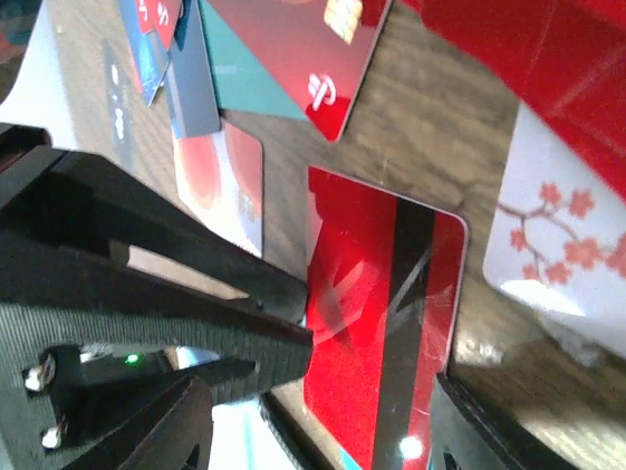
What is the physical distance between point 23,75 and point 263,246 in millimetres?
516

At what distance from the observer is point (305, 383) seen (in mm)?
154

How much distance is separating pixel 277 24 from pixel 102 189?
6.4 cm

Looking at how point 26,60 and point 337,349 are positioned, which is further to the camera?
point 26,60

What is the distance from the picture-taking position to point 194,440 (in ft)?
0.290

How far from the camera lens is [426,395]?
100 mm

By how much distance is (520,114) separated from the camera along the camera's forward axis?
67mm

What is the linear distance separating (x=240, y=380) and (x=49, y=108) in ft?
1.840

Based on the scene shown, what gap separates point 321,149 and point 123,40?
0.621ft

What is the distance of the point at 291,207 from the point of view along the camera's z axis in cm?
13.3

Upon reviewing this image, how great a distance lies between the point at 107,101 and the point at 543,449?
0.339 meters

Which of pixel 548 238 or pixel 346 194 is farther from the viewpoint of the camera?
pixel 346 194

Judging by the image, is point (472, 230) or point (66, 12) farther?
point (66, 12)

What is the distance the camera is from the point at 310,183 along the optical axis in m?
0.121

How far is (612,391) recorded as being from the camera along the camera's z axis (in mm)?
65

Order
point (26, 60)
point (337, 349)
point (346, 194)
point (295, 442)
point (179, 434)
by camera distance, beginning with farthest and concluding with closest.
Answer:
1. point (26, 60)
2. point (295, 442)
3. point (337, 349)
4. point (346, 194)
5. point (179, 434)

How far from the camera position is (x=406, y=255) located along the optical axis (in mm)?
96

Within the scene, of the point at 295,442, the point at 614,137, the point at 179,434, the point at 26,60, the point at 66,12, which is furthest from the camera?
the point at 26,60

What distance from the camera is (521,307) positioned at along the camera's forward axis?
7.5 centimetres

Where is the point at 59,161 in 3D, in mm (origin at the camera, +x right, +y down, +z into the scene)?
(-69, -20, 118)

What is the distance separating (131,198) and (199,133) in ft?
0.214

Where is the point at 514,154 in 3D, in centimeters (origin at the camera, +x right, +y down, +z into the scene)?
(3.2, -1.3, 6.9)

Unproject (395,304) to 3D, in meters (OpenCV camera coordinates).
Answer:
(0.019, 0.016, 0.102)
